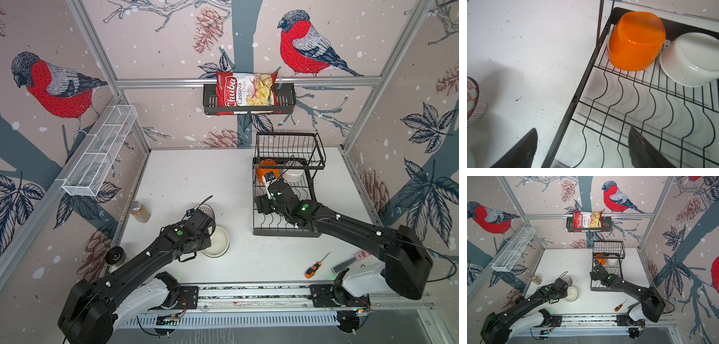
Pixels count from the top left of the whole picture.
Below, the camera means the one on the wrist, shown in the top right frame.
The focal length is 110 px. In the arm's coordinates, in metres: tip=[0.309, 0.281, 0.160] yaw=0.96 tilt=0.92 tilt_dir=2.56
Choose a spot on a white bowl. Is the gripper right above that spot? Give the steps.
White bowl: at (696, 59)
Where the gripper would land: (585, 130)
Gap right in the image: about 0.217 m
Gap up in the image: about 0.113 m
Image right, in the arm's axes = (cos(yaw), sin(yaw)) = (cos(0.96), sin(0.96)) = (0.574, 0.819)
Image up, in the arm's axes = (-sin(yaw), cos(yaw)) = (-0.819, 0.574)
Move = gap right * image right + gap up * image up = 0.217 * (0.574, 0.819) + 0.113 * (-0.819, 0.574) = (0.032, 0.243) m
Target = tip + move = (0.309, 0.281) + (0.032, 0.243) = (0.341, 0.524) m
Distance to move = sqrt(0.032^2 + 0.243^2) = 0.245 m
Lined up (within 0.02 m)? 0.245 >= 0.02, so no
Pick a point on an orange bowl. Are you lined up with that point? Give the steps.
Orange bowl: at (636, 41)
Where the gripper would land: (585, 130)
Gap right in the image: about 0.099 m
Gap up in the image: about 0.138 m
Image right, in the arm's axes = (cos(yaw), sin(yaw)) = (cos(0.96), sin(0.96)) = (0.574, 0.819)
Image up, in the arm's axes = (-sin(yaw), cos(yaw)) = (-0.819, 0.574)
Move = gap right * image right + gap up * image up = 0.099 * (0.574, 0.819) + 0.138 * (-0.819, 0.574) = (-0.056, 0.160) m
Target = tip + move = (0.309, 0.281) + (-0.056, 0.160) = (0.253, 0.441) m
Distance to move = sqrt((-0.056)^2 + 0.160^2) = 0.170 m
Lined up (within 0.02 m)? 0.170 >= 0.02, so no
